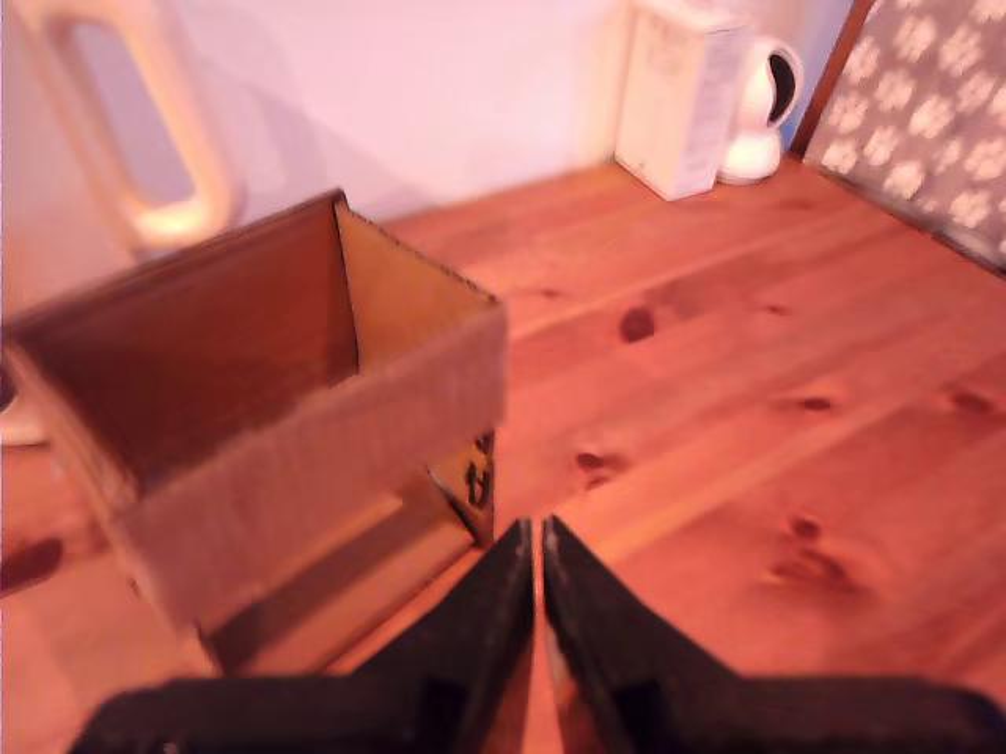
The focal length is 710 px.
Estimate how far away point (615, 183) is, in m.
0.73
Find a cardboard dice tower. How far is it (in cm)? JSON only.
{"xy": [236, 409], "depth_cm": 37.0}
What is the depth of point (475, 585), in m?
0.10
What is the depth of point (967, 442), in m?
0.48
